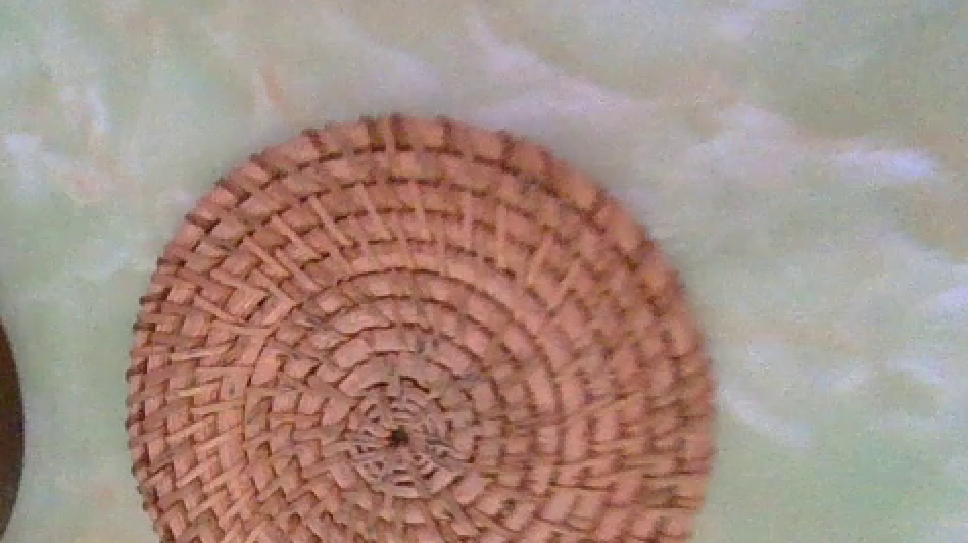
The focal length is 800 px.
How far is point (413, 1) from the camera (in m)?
0.13
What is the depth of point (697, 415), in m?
0.14
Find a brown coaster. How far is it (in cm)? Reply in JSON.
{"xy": [417, 425], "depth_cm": 14.3}
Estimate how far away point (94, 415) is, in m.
0.16
